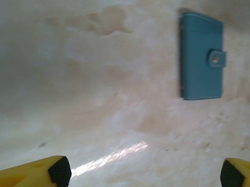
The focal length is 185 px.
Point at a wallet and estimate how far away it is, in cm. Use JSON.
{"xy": [202, 62], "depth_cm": 23.0}
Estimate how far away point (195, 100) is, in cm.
23.1
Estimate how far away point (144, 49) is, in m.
0.201
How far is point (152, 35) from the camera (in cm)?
20.5
